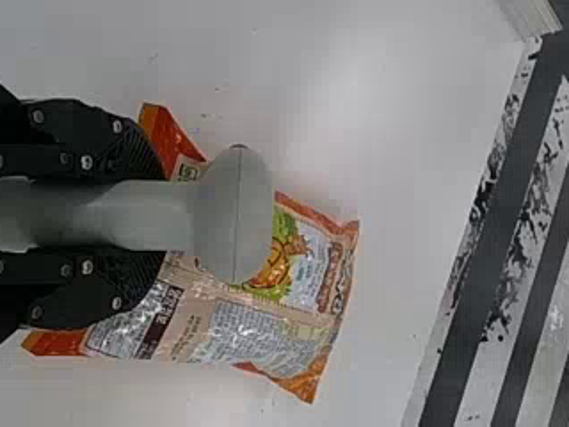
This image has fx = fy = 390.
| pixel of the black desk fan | No black desk fan in this image |
